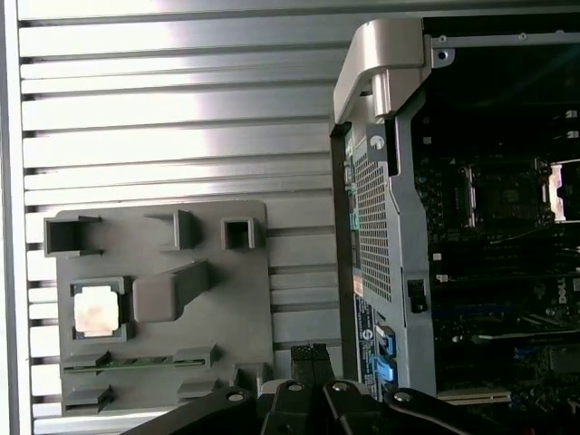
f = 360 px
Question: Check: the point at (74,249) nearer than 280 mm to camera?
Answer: no

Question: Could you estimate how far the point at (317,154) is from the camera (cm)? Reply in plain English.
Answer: The z-distance from the camera to the point at (317,154) is 38.5 cm.

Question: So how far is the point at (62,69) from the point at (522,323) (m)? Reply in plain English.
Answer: Straight-line distance, the point at (62,69) to the point at (522,323): 0.519 m.

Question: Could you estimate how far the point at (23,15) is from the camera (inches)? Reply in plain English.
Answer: Seen from the camera, the point at (23,15) lies at a depth of 15.1 in.

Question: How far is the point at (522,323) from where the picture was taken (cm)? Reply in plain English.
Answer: The point at (522,323) is at a depth of 31.1 cm.

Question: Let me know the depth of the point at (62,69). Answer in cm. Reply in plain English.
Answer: In this image, the depth of the point at (62,69) is roughly 38.3 cm.

